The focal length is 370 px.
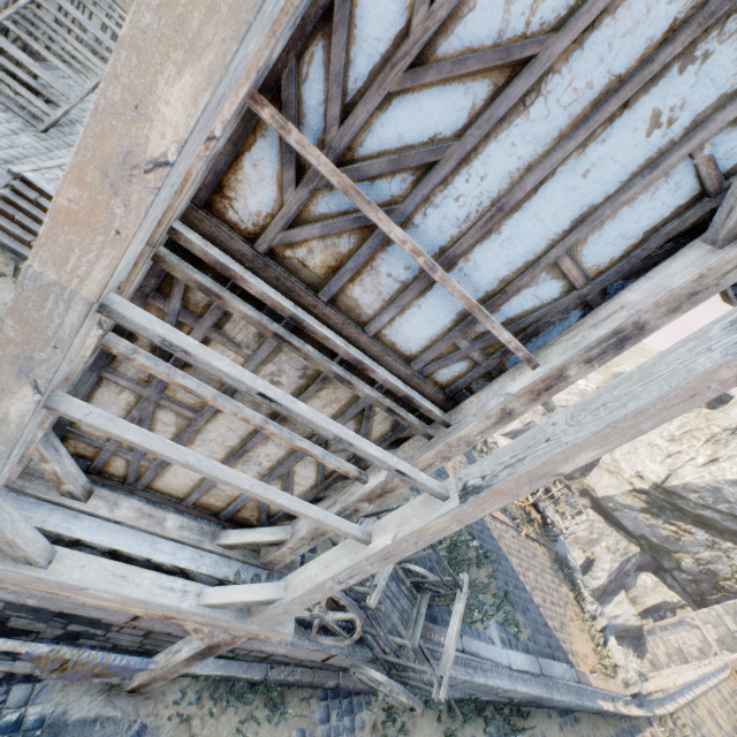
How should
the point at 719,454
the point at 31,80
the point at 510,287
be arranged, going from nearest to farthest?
the point at 510,287 → the point at 31,80 → the point at 719,454

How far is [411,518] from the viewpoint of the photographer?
296cm

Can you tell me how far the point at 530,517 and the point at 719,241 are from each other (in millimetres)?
13768

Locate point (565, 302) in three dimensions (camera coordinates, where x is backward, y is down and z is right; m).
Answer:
(-2.76, -0.50, 1.48)

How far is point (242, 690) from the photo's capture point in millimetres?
6043

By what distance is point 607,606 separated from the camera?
83.6 feet

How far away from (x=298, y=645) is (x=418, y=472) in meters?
4.14

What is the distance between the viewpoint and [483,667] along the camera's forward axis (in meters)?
7.38

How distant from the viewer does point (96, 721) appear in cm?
509

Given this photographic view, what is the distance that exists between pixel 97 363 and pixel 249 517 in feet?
8.14

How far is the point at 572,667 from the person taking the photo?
977 centimetres

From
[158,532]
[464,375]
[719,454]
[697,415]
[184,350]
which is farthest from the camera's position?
[697,415]

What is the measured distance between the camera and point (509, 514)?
12.9 metres

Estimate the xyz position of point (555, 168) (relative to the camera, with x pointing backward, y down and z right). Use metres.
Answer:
(-2.22, -1.20, 1.13)

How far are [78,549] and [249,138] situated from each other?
3809 mm

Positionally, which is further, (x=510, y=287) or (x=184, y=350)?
(x=510, y=287)

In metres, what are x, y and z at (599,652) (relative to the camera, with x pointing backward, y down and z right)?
(-11.20, 8.63, 7.02)

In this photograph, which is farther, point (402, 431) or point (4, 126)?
point (4, 126)

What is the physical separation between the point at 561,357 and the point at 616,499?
32.2 meters

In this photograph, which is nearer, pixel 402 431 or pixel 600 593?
pixel 402 431

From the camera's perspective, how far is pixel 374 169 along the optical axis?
2139 millimetres

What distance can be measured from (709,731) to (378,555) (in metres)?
19.8

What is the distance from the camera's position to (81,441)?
11.2ft
